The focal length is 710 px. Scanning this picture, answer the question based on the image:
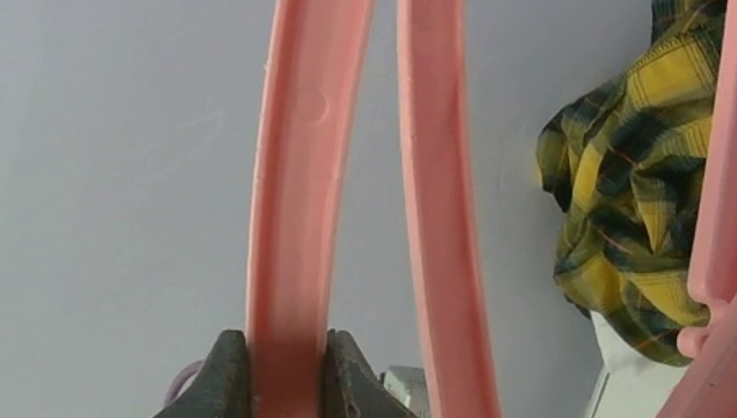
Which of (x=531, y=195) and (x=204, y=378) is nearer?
(x=204, y=378)

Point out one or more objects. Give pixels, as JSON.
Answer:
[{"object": "hanging pink hanger", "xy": [288, 195]}]

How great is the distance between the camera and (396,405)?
0.100m

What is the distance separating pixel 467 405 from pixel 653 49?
0.519 meters

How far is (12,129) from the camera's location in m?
0.632

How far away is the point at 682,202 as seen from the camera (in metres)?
0.562

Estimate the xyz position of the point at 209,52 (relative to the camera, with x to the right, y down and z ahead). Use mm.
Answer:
(-153, -148, 669)

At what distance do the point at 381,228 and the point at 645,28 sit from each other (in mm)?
347

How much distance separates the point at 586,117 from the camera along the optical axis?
25.71 inches

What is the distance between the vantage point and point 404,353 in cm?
77.0

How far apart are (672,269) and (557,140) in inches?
8.69

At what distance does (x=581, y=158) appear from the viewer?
0.667 metres

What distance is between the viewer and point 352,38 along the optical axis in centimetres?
11.9

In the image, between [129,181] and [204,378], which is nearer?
[204,378]

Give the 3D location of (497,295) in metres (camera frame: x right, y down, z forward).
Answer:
(0.139, 0.096, 0.788)

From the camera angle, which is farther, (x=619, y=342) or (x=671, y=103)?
(x=619, y=342)

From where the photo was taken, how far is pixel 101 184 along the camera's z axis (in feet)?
2.163

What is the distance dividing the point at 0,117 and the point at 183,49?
0.181 meters
